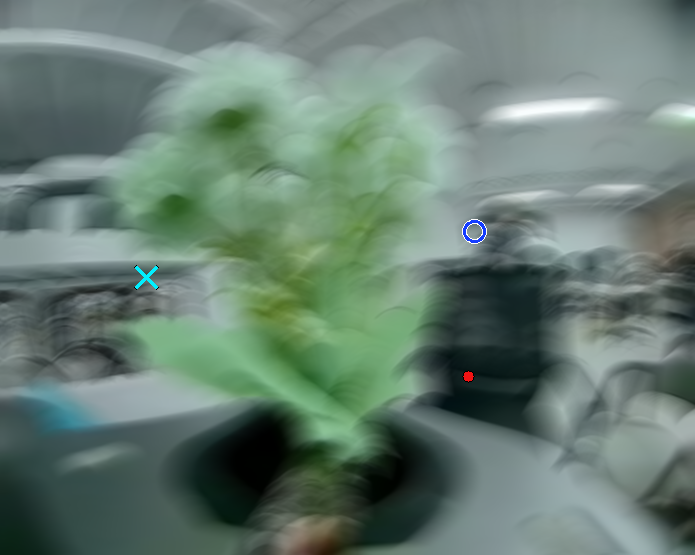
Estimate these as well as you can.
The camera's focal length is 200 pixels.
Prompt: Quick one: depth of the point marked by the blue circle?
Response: 3.52 m

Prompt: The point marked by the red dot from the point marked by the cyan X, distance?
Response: 1.38 m

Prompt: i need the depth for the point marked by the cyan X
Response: 0.62 m

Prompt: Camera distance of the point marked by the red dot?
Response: 0.71 m

